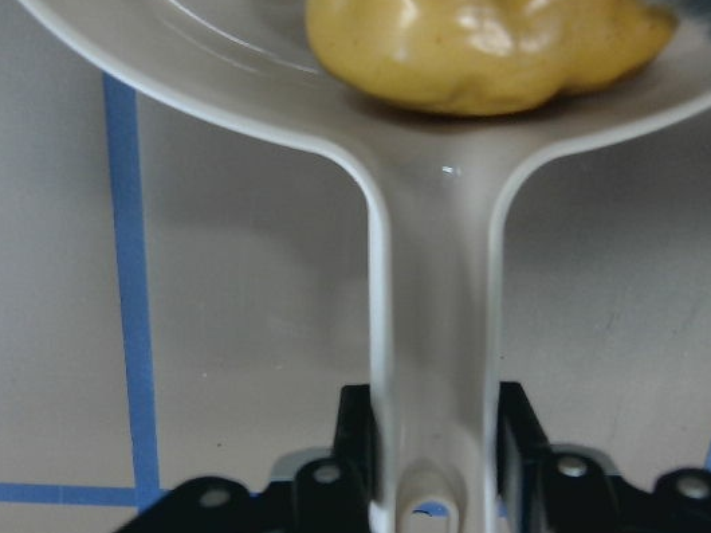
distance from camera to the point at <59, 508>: 26.5 cm.
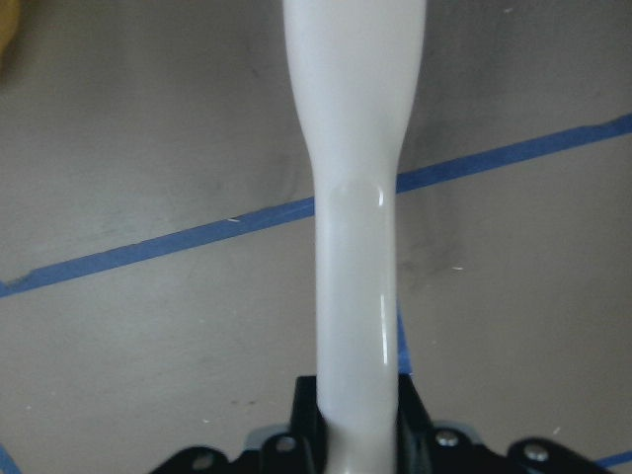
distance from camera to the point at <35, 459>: 27.4 cm.
